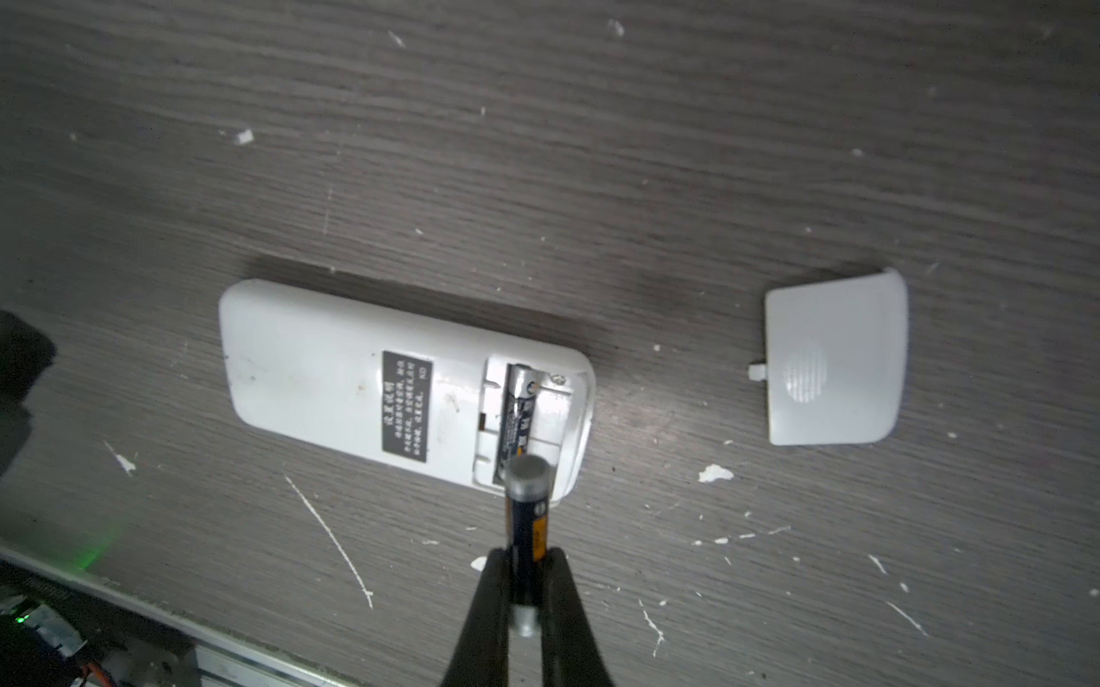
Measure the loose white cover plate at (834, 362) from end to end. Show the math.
Real size ≈ 4.8 cm
Opposite edges: (826, 281), (832, 444)
Size in pixels = √((832 − 826)² + (444 − 281)²) = 163 px
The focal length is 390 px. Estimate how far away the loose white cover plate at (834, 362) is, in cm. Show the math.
Depth = focal length × real size / size in pixels = 390 × 4.8 / 163 = 11.5 cm
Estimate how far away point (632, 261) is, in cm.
11.8
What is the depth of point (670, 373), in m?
0.127
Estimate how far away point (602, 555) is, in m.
0.157
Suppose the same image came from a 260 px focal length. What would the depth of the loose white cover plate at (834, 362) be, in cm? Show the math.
Depth = focal length × real size / size in pixels = 260 × 4.8 / 163 = 7.7 cm
